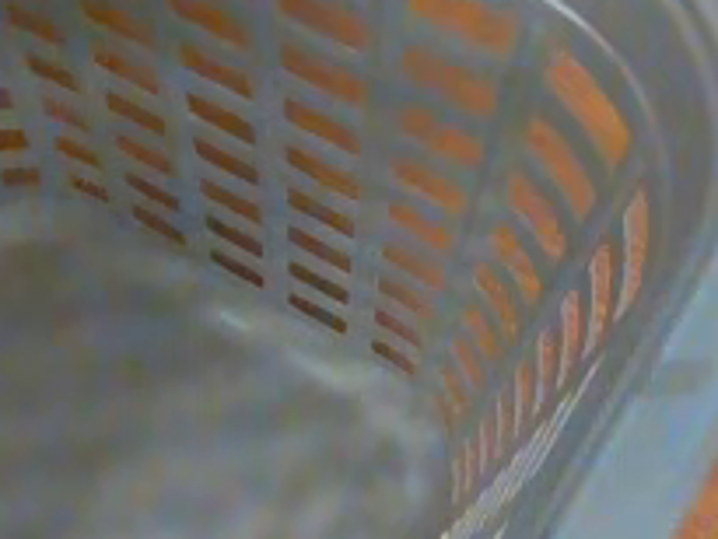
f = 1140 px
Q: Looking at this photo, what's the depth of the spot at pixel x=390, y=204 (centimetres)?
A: 34
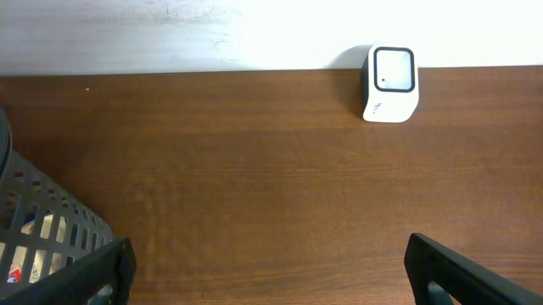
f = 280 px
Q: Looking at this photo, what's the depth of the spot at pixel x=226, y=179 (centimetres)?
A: 48
